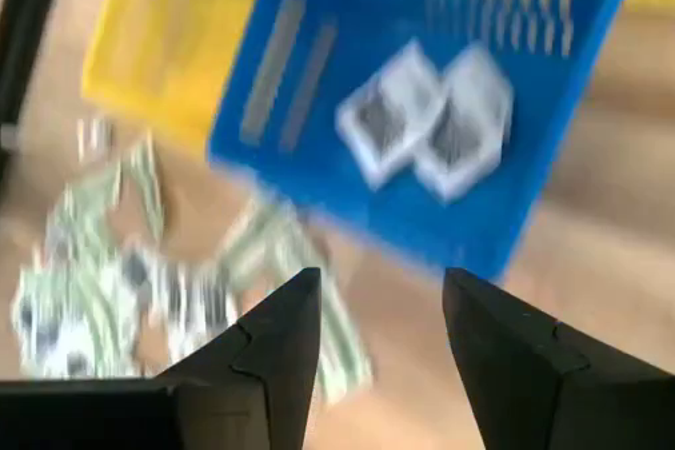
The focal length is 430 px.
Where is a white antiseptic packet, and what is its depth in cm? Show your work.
Pixel: (387, 115)
Opposite edges: (353, 153), (438, 76)
Size in the image = √((438 - 353)² + (153 - 76)²) = 115 px
True size ≈ 5.7 cm
Distance = focal length × true size / size in the image = 430 × 5.7 / 115 = 21.3 cm
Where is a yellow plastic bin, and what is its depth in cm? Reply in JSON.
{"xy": [159, 60], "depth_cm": 32.1}
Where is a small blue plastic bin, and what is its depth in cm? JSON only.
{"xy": [390, 7], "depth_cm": 21.1}
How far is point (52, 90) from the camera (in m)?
0.44
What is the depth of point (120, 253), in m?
0.34
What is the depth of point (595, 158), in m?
0.18
